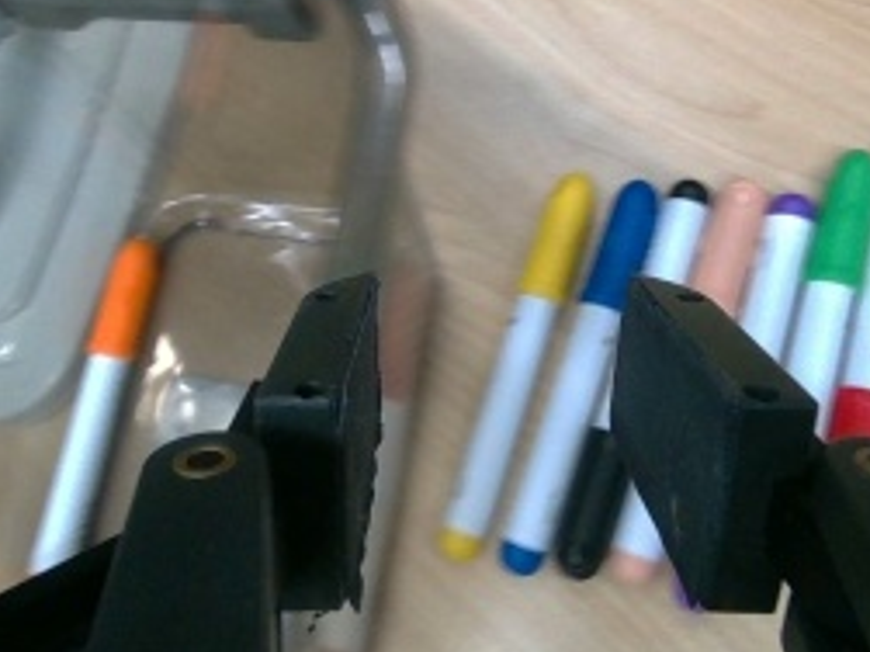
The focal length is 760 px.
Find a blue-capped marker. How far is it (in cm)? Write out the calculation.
Pixel: (632, 220)
Edges: (517, 573), (644, 181)
Apparent size = √((644 − 517)² + (573 − 181)²) = 412 px
Actual size ≈ 13.5 cm
Distance from the camera = focal length × actual size / apparent size = 760 × 13.5 / 412 = 24.9 cm
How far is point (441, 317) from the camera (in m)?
0.275
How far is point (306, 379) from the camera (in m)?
0.078
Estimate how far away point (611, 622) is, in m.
0.238
